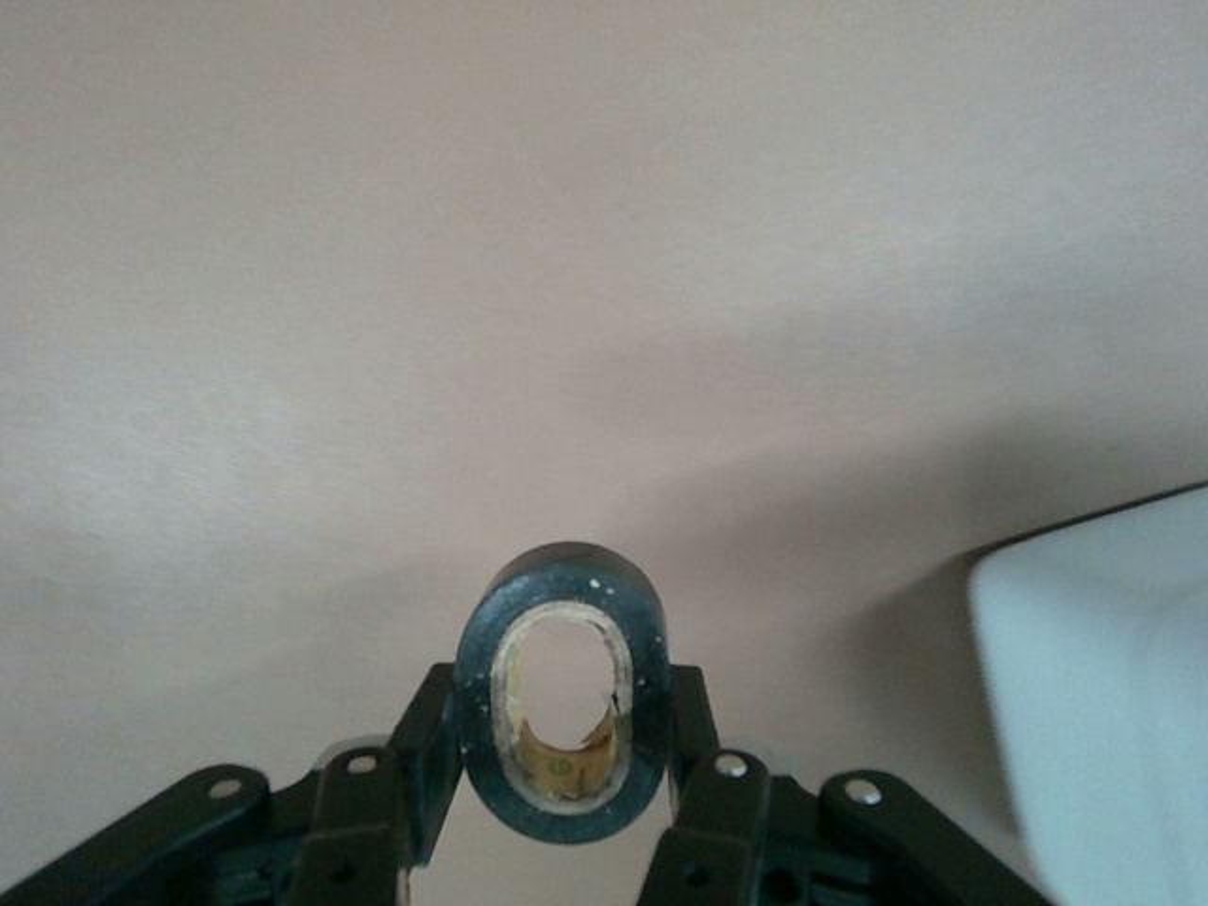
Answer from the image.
How wide is the tape roll at column 555, row 793 where the fingers would close on it, in centimeters?
4.1
